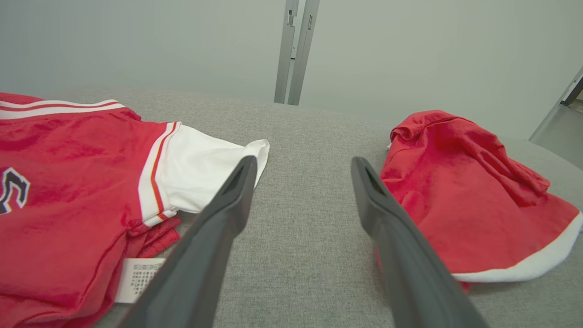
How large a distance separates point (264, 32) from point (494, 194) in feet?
2.005

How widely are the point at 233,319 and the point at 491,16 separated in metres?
0.926

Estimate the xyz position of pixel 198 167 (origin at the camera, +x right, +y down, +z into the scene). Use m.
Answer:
(-0.096, 0.004, 0.249)

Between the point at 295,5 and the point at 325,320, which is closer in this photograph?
the point at 325,320

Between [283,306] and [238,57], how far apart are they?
64.2 centimetres

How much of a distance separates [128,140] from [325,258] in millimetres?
231

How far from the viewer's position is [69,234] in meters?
0.148

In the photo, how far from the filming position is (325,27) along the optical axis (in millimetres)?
620

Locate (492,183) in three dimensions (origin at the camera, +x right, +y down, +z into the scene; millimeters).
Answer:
(210, 21, 240)

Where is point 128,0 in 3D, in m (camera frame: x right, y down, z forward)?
(-0.398, -0.397, 0.548)

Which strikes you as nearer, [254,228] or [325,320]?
[325,320]

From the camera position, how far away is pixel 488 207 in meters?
0.219

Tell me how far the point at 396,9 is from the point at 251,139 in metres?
0.583

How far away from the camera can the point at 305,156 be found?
301 mm

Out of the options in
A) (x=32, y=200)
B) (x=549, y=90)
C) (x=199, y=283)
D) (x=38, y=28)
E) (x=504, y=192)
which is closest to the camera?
(x=199, y=283)

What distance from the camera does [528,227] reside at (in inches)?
8.53

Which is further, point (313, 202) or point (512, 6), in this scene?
point (512, 6)

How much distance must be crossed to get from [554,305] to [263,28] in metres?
0.712

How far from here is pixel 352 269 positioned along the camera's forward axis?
196 millimetres

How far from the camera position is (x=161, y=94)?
398mm

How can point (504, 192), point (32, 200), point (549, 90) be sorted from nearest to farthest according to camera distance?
1. point (32, 200)
2. point (504, 192)
3. point (549, 90)

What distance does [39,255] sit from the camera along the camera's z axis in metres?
0.135

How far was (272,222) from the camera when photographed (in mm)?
217
